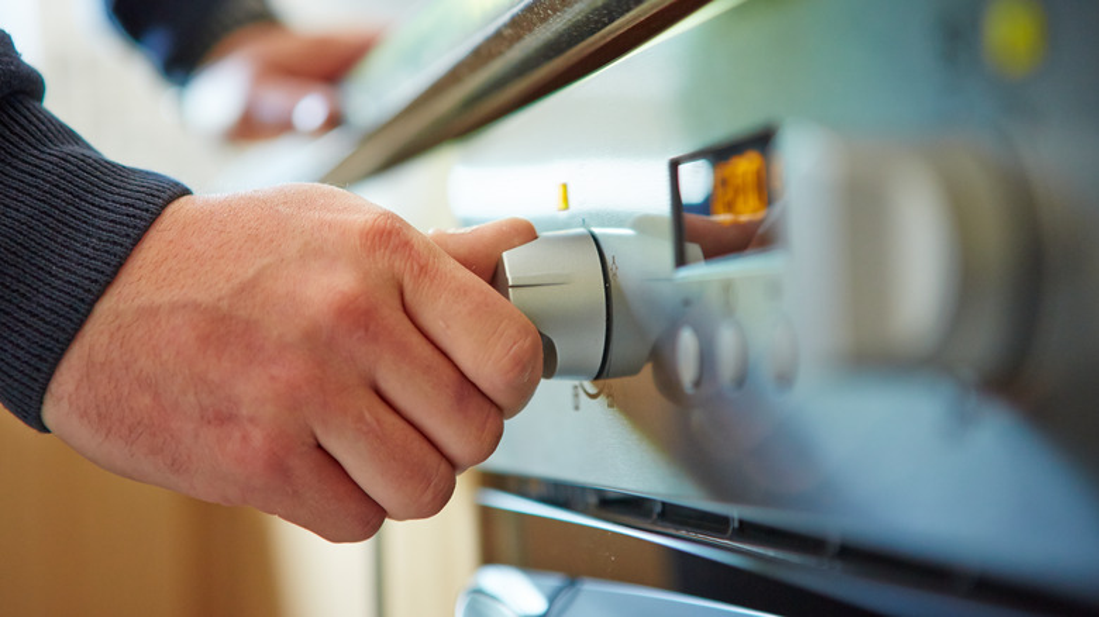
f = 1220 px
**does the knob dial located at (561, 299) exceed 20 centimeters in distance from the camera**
yep

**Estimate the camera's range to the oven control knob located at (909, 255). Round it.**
It's roughly 22 centimeters from the lens.

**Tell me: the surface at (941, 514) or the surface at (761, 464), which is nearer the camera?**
I'd say the surface at (941, 514).

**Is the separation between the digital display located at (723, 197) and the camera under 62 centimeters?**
yep

